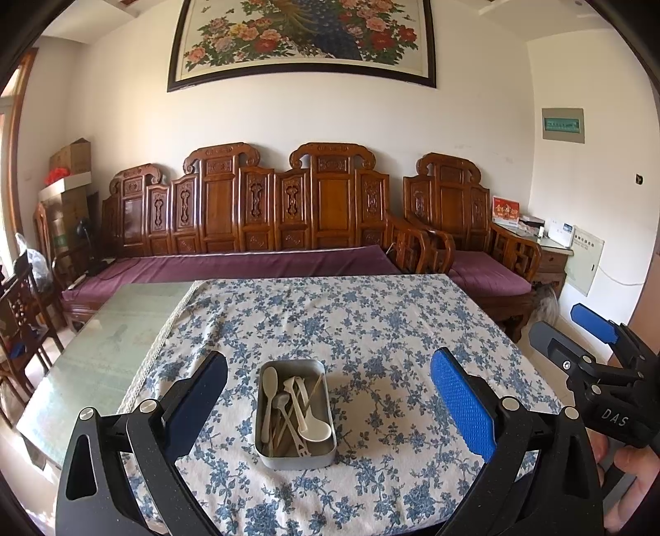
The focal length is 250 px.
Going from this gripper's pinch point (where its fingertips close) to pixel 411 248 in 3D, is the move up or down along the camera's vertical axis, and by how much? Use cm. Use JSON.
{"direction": "up", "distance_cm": 18.7}

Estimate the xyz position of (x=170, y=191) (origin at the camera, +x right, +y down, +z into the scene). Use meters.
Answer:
(-1.049, -0.584, 1.356)

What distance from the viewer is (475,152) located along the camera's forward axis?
1.444 m

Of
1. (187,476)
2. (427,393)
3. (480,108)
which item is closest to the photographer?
(187,476)

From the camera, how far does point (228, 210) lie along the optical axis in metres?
1.426

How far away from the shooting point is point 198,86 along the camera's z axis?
3.673ft

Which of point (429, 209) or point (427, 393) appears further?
point (429, 209)

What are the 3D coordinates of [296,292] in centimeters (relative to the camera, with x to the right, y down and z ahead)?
(-10.8, 4.0, 81.6)

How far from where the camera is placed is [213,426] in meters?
0.371

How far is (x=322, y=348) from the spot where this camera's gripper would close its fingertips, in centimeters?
47.5

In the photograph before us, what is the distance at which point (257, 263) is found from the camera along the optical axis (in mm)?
1309

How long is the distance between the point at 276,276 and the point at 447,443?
0.985m

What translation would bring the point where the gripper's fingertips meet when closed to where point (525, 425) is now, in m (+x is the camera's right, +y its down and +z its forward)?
(0.063, 0.012, -0.077)

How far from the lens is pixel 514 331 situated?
1.232 m

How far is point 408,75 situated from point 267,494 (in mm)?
1992

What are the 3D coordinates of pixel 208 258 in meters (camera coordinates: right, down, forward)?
(-0.715, -0.129, 1.370)

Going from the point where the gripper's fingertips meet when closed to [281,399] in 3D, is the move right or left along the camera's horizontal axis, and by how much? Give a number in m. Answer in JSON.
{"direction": "left", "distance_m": 0.087}

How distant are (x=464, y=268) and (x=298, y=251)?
3.113 ft

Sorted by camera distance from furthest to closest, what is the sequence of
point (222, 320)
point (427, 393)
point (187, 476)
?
1. point (222, 320)
2. point (427, 393)
3. point (187, 476)

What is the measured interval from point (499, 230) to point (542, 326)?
1.720m

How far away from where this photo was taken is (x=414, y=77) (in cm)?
119.6

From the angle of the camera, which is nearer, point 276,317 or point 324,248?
point 276,317

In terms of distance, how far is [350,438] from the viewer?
0.374 m

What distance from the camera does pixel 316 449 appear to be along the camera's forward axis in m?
0.350

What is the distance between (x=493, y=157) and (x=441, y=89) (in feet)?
2.109

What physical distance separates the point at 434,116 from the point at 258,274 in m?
1.508

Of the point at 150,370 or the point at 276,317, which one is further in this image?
the point at 276,317
